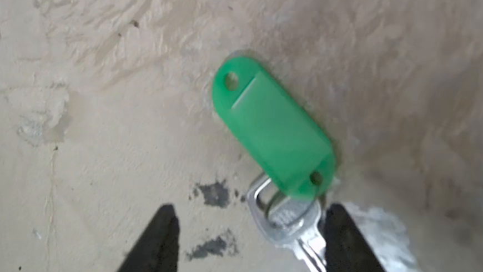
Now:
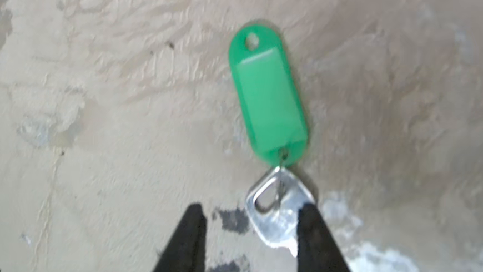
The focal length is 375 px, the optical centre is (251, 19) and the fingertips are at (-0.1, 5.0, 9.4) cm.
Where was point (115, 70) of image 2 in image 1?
[90, 58]
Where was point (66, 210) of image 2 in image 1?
[67, 203]
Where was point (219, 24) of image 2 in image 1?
out of view
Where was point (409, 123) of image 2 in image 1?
[377, 64]
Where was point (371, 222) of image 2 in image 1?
[349, 180]
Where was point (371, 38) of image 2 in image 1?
out of view
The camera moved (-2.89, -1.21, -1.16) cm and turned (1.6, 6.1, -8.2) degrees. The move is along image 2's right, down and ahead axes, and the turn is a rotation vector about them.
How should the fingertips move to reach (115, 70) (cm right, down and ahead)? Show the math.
Same point in image 1: (90, 58)
Lens distortion: small
With the camera's turn undone = (90, 58) rotated by (-1.6, -6.1, 8.2) degrees = (35, 43)
Shift in x = 35 - 115 = -80 px
Pixels from centre = 35 - 251 = -216 px
Depth = (focal length × move right - pixels from centre × move ahead) / shift = (375 × (-2.89) - (-216) × (-1.16)) / (-80) = (-1083.75 - 250.56) / (-80) = -1334.31 / (-80) = 16.7 cm
Right of the camera ≈ -6.0 cm
Down from the camera ≈ 2.1 cm
Offset = (right, down, depth) - fingertips = (-6.0, 2.1, 16.7) - (-0.1, 5.0, 9.4) = (-5.9, -2.9, 7.3) cm
Would the fingertips close on that exact spot? no
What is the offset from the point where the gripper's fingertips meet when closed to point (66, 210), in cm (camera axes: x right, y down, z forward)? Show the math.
Same point in image 1: (67, 203)
Lens distortion: small
With the camera's turn undone = (67, 203) rotated by (-1.6, -6.1, 8.2) degrees = (-16, 195)
Shift in x = -16 - 66 = -82 px
Pixels from centre = -16 - 251 = -267 px
Depth = (focal length × move right - pixels from centre × move ahead) / shift = (375 × (-2.89) - (-267) × (-1.16)) / (-82) = (-1083.75 - 309.72) / (-82) = -1393.47 / (-82) = 17.0 cm
Right of the camera ≈ -8.4 cm
Down from the camera ≈ 8.1 cm
Offset = (right, down, depth) - fingertips = (-8.4, 8.1, 17.0) - (-0.1, 5.0, 9.4) = (-8.3, 3.1, 7.6) cm
Would the fingertips close on that exact spot? no
